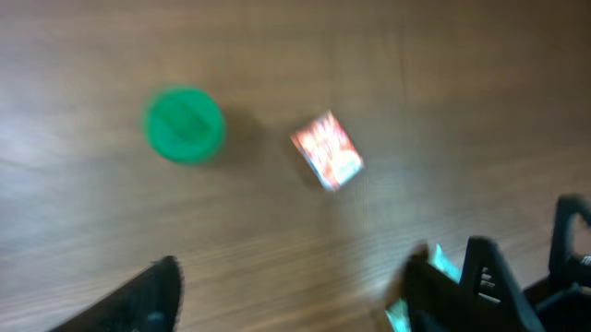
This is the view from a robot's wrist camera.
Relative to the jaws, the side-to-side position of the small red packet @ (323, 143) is 1.2 inches right.
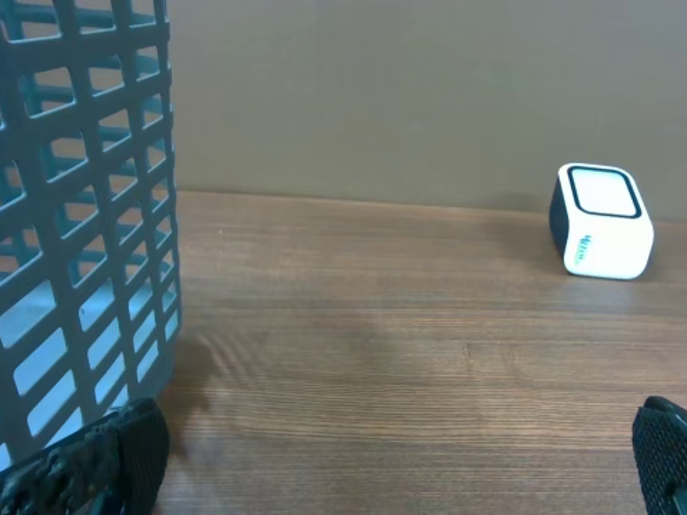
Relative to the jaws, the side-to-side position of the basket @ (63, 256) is 5.1 inches left.
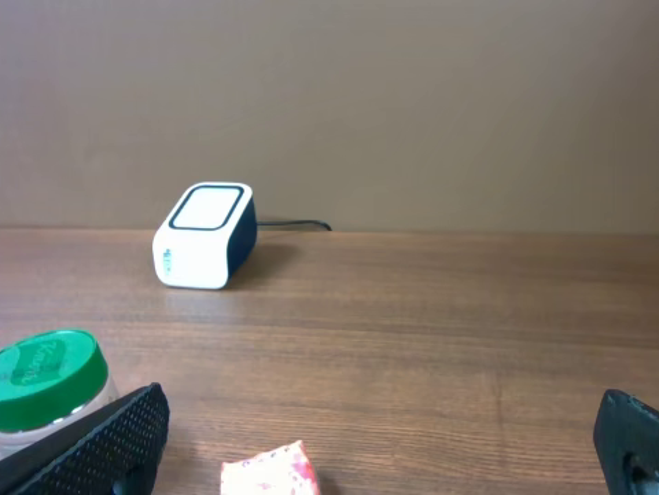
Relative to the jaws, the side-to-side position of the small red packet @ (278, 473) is 2.4 inches left.
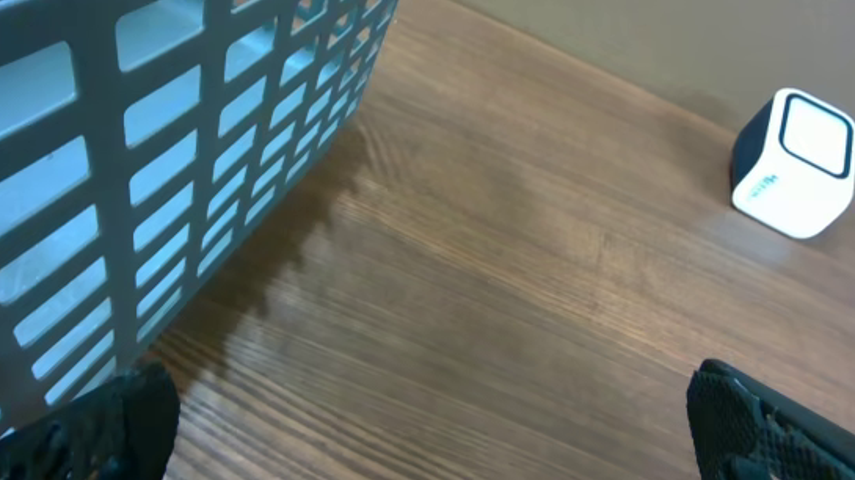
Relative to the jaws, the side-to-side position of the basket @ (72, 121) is 2.8 inches left.
